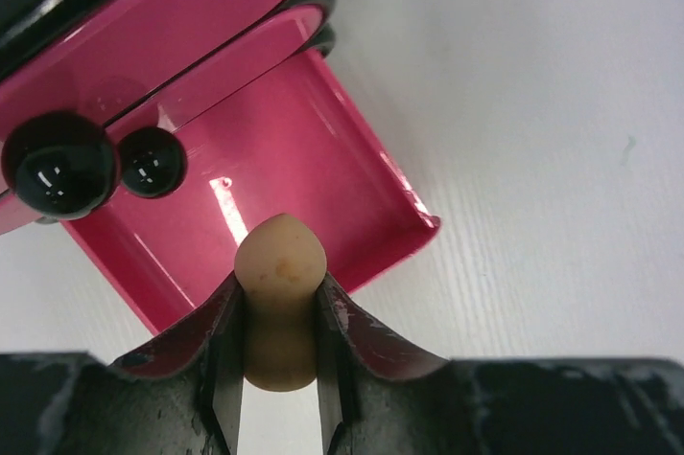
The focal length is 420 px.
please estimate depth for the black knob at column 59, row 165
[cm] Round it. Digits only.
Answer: 11
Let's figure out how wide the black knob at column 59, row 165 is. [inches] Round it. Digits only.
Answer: 1
